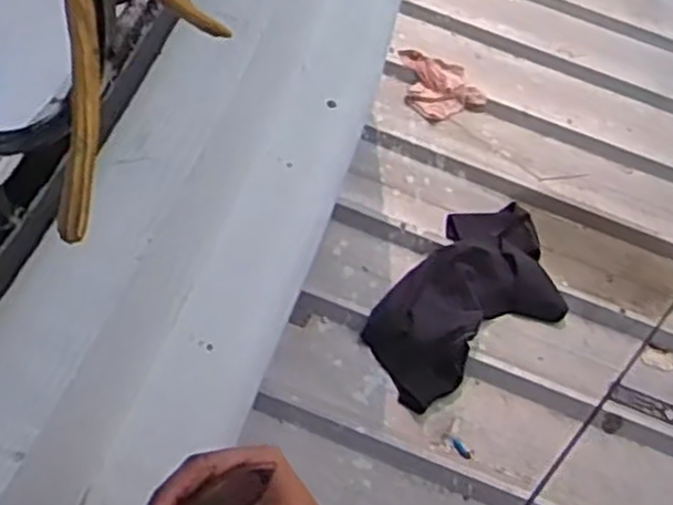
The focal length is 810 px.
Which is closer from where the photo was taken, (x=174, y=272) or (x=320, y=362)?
(x=174, y=272)

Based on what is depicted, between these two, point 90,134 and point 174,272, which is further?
point 174,272

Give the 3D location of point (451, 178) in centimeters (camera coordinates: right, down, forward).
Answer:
(29.5, -18.9, 208.4)

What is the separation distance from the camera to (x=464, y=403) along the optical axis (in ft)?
5.79

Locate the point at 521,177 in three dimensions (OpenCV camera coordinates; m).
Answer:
(0.488, -0.197, 2.123)

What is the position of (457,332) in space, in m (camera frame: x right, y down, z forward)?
(0.273, 0.181, 1.826)

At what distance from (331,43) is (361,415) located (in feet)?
3.31

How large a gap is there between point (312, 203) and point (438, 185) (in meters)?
1.28

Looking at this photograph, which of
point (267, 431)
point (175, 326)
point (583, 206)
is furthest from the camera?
point (583, 206)

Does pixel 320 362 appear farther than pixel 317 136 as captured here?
Yes

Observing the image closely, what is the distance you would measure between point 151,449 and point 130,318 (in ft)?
0.34

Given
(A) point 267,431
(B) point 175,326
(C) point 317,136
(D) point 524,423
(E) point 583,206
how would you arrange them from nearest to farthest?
(B) point 175,326 → (C) point 317,136 → (A) point 267,431 → (D) point 524,423 → (E) point 583,206

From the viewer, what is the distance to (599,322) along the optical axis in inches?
75.52

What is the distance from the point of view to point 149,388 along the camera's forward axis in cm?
66.2

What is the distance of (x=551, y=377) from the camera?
1836 mm

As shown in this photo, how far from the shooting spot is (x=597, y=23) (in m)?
2.69

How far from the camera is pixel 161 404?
2.177ft

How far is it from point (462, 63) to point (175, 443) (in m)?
1.83

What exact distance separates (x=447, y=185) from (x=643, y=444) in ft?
2.55

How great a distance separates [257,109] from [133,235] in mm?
244

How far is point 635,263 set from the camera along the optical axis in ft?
6.74

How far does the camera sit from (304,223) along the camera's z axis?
0.82 meters

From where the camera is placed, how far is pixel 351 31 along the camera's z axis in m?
0.93
